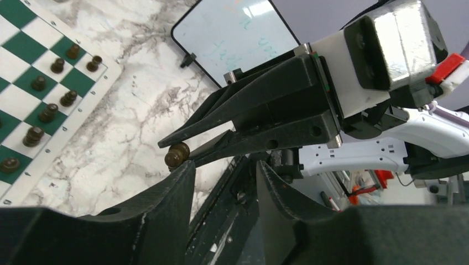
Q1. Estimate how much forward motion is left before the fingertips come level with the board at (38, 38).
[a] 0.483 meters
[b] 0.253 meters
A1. b

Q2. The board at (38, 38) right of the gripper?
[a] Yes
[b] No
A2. b

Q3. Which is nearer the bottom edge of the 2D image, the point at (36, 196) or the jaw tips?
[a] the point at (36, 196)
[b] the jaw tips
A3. a

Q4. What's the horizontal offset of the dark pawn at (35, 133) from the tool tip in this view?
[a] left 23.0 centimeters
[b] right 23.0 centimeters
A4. a

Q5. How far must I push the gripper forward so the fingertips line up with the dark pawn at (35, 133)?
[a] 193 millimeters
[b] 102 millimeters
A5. b

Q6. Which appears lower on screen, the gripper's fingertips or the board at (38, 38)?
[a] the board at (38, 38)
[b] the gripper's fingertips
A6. b

